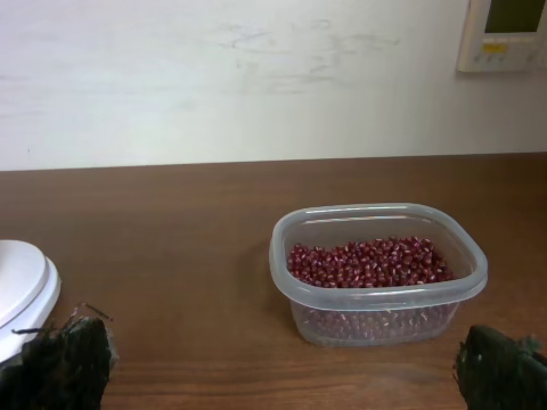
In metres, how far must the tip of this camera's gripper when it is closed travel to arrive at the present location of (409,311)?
0.20

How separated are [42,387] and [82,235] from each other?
1.369 ft

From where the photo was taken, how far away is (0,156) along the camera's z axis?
60.6cm

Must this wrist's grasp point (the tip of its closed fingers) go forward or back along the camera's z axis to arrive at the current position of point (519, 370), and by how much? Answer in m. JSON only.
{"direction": "back", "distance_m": 0.024}

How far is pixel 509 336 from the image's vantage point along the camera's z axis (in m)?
0.30

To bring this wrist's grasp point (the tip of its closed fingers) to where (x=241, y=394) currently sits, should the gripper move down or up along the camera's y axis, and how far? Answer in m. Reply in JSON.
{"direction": "down", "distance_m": 0.101}

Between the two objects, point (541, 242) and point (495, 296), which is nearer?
point (495, 296)

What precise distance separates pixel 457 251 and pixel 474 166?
359mm

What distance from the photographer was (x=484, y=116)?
0.60 metres

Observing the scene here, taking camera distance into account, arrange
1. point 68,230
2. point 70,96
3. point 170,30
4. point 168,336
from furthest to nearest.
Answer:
1. point 70,96
2. point 170,30
3. point 68,230
4. point 168,336

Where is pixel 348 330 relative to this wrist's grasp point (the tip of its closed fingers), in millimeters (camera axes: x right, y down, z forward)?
(53, 61, 183)

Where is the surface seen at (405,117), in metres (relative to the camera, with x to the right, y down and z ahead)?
(0.217, -0.143, 0.599)

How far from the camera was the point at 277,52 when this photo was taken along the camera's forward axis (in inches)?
21.41

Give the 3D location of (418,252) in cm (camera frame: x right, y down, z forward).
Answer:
(13.0, 4.2, 32.4)

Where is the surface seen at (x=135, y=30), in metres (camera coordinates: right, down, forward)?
(-0.193, -0.245, 0.523)

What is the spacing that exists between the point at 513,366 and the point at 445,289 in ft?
0.62

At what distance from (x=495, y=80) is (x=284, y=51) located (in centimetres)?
34.1

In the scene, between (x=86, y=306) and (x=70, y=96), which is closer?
(x=86, y=306)

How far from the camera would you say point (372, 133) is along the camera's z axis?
61.1cm

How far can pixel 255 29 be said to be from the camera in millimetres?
527

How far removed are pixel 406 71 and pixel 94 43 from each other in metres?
0.46

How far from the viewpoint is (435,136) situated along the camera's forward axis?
617 mm

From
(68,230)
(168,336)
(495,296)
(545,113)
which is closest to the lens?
(168,336)

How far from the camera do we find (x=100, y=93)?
563 millimetres

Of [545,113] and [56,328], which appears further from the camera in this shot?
[545,113]

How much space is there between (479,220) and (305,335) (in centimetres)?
29.1

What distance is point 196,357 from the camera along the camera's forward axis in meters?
0.29
